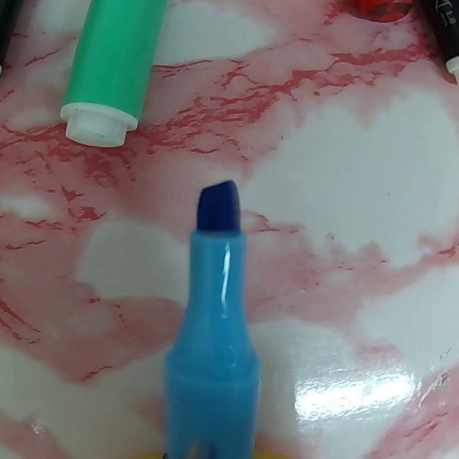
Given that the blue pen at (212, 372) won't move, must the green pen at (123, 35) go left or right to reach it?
right
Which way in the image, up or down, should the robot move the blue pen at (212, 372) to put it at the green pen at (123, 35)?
up
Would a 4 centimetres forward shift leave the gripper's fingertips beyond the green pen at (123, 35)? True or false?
true
